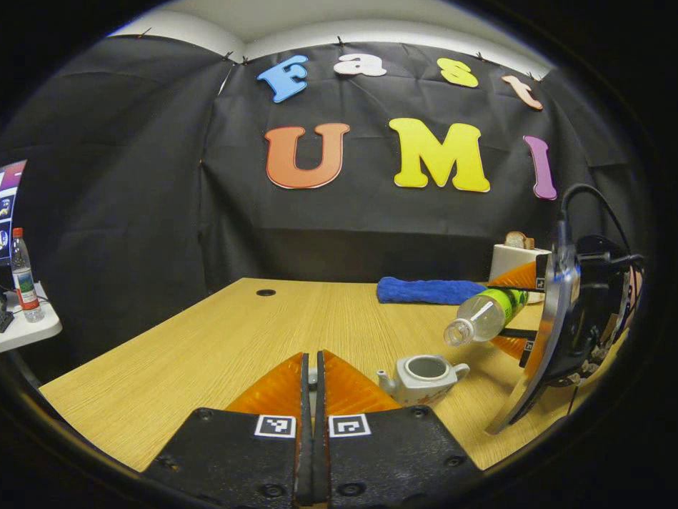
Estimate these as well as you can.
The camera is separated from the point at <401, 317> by 446 mm.
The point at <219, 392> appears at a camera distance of 179 mm.
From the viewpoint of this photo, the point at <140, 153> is 453 mm away.
